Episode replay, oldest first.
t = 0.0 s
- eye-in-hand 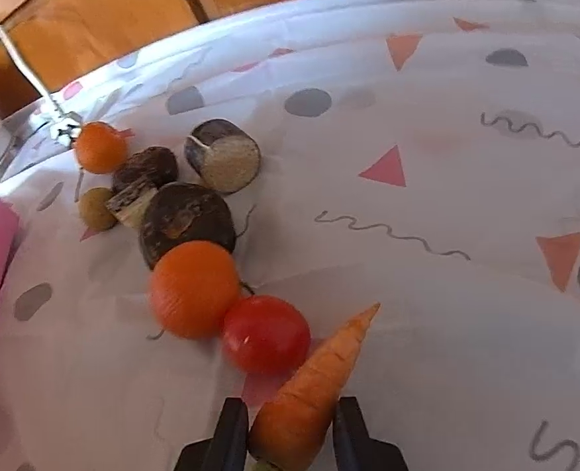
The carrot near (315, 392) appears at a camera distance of 11.4 centimetres.
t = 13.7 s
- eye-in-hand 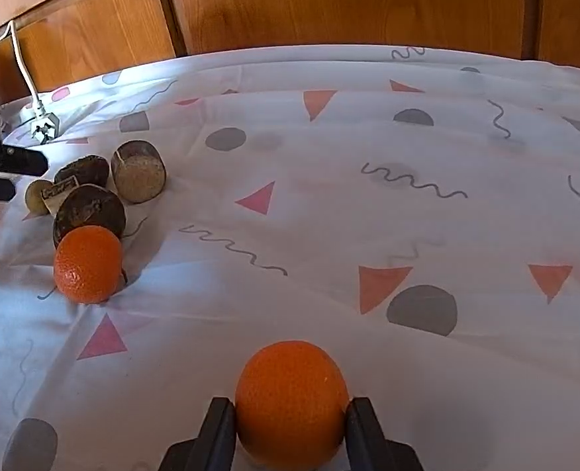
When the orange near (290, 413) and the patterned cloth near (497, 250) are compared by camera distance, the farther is the patterned cloth.
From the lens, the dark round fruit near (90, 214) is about 21.5 centimetres away.
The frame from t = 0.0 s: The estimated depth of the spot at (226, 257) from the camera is 15.1 centimetres.
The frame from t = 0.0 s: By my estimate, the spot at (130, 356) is 16.6 centimetres from the camera.
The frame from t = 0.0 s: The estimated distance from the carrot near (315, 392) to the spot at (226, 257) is 6.2 centimetres.
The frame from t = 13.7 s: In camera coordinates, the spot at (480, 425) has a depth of 11.7 centimetres.
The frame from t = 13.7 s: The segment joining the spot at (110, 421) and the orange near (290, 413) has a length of 8.3 centimetres.
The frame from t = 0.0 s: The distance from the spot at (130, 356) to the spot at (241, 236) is 7.8 centimetres.
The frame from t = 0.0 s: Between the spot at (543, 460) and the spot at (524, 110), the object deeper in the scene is the spot at (524, 110).
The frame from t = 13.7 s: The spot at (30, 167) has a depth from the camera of 23.2 centimetres.
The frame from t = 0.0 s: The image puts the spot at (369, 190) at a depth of 19.4 centimetres.
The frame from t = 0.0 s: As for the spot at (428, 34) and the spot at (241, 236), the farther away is the spot at (428, 34).
